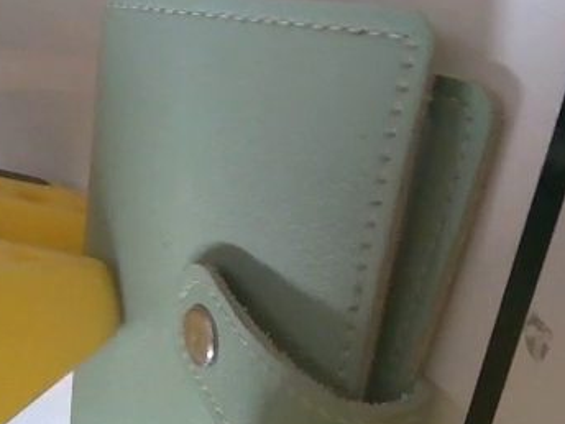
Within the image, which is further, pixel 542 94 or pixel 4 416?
pixel 4 416

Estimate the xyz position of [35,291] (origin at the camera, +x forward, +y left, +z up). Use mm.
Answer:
(111, 42, -14)

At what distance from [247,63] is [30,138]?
118mm

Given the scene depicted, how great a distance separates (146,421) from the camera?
0.124m

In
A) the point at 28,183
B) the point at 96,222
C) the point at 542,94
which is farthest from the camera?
the point at 28,183

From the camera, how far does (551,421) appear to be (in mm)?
82

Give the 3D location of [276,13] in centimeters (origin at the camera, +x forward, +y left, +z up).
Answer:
(9.3, 0.1, 2.8)

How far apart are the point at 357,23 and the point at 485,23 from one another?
17 mm

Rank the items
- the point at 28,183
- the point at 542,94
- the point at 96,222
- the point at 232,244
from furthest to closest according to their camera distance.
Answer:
the point at 28,183, the point at 96,222, the point at 232,244, the point at 542,94

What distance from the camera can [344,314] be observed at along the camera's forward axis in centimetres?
8.7

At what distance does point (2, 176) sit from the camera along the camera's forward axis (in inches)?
6.53

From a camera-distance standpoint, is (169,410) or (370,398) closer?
(370,398)

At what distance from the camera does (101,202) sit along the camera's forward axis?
129 mm

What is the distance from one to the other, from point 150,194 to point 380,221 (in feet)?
0.160

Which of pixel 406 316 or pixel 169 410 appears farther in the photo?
pixel 169 410

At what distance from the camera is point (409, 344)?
93mm

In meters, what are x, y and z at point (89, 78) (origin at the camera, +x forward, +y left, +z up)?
(0.164, 0.048, 0.033)

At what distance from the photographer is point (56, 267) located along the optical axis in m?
0.116

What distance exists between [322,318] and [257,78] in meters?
0.036

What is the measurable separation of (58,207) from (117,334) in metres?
0.039

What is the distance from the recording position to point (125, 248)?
0.124 meters

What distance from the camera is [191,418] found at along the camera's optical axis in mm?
112
